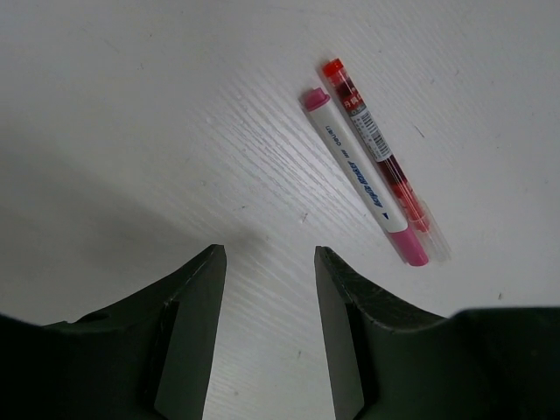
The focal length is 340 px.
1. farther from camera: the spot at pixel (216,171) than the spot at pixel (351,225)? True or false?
false
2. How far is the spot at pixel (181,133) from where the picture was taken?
153 mm
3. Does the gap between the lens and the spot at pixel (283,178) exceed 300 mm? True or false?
false
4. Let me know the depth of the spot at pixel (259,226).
174 mm
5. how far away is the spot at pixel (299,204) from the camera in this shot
180 mm
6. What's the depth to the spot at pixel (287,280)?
186 mm
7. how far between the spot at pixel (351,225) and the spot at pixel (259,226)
55 mm
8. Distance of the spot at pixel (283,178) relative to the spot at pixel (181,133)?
54 mm
